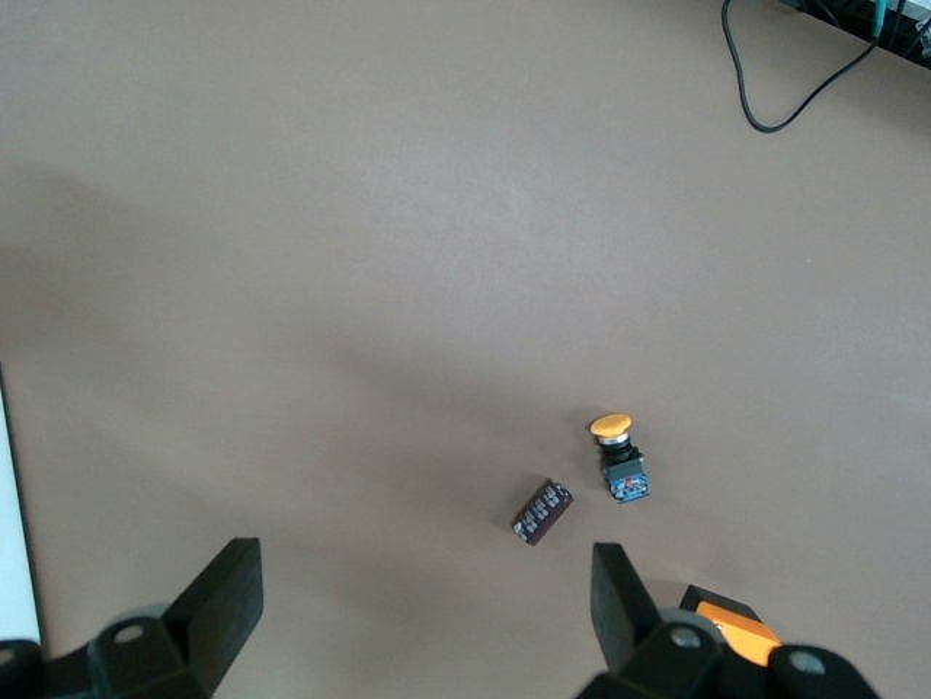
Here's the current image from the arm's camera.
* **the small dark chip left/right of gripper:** right
